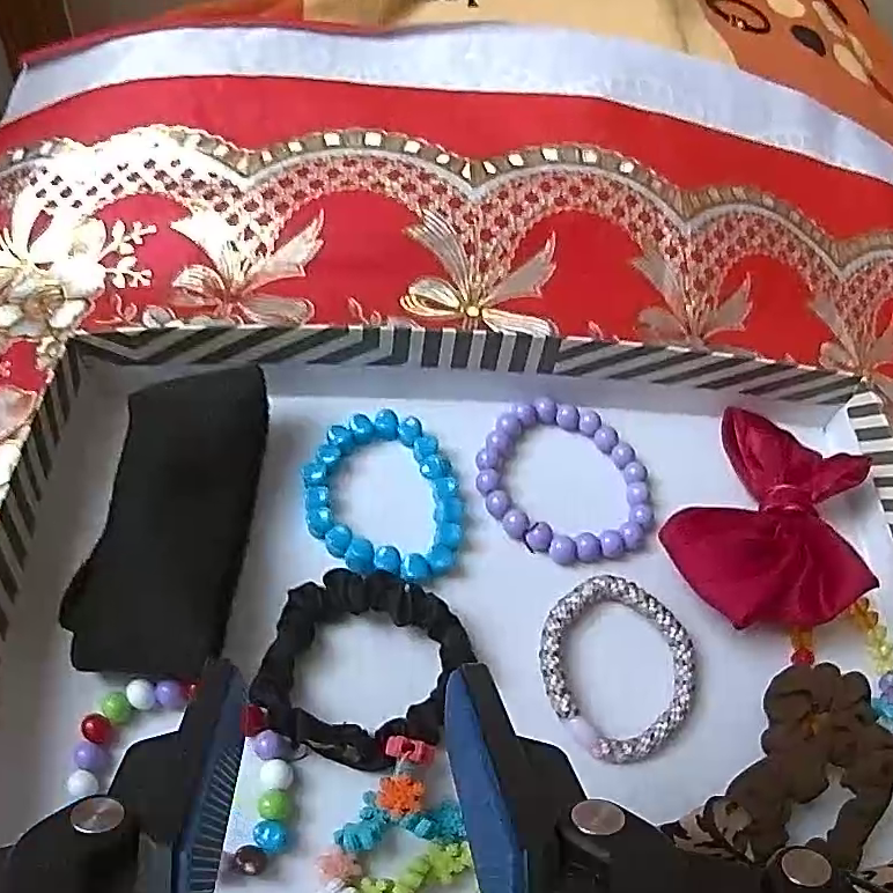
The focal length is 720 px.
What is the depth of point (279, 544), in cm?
23.8
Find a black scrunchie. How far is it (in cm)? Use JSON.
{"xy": [347, 591], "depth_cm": 21.9}
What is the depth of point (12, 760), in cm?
18.9
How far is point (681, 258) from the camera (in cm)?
30.1
